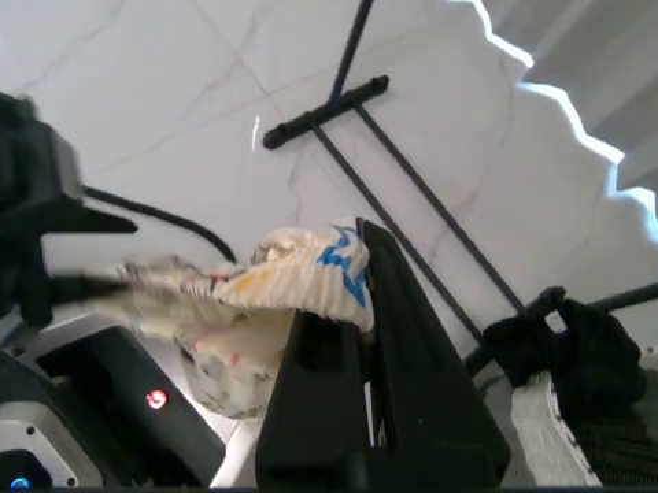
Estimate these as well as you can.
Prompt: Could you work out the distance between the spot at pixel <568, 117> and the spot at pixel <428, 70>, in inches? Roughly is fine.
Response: 17 in

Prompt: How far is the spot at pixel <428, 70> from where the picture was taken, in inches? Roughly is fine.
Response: 51 in

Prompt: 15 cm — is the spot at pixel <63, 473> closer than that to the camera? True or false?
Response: false

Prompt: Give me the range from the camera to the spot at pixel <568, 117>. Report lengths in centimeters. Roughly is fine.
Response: 133 cm

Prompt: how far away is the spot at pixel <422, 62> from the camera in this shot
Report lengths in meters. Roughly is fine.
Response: 1.31 m

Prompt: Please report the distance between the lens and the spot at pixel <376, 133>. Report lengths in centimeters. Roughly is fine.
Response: 119 cm

